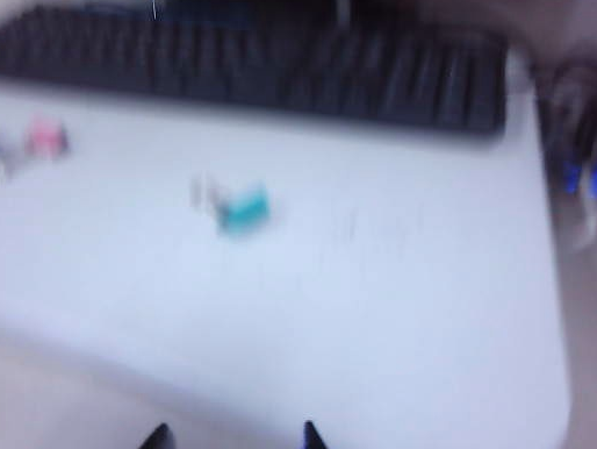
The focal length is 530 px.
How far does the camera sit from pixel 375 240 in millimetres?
264

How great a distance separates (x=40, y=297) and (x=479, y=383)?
182 millimetres

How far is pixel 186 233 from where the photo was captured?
26.7cm

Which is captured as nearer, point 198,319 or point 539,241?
point 198,319

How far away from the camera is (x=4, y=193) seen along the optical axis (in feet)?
0.960

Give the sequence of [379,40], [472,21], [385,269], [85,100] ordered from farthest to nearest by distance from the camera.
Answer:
[472,21] > [379,40] > [85,100] > [385,269]

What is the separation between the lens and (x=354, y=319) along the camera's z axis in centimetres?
22.1

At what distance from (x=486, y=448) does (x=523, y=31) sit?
447 millimetres

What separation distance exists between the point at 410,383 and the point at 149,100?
286mm

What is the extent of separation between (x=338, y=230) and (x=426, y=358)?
0.086 metres

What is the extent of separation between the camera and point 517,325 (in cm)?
22.0

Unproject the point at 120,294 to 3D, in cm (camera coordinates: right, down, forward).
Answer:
(-7.8, 3.1, 23.0)

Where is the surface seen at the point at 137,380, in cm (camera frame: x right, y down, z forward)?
(-6.3, 6.2, 20.8)

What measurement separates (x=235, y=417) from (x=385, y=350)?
62mm

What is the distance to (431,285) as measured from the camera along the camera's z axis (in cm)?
23.8

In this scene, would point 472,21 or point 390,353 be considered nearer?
point 390,353

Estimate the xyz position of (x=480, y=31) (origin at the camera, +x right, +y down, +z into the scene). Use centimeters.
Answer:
(17.6, -18.6, 51.7)

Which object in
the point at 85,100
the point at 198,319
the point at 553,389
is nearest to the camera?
the point at 553,389

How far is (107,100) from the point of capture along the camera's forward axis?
15.64 inches

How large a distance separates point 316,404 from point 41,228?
0.558 feet

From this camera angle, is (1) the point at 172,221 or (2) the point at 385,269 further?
(1) the point at 172,221

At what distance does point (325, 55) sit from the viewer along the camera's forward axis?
0.407m

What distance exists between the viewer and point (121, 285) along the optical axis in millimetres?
234
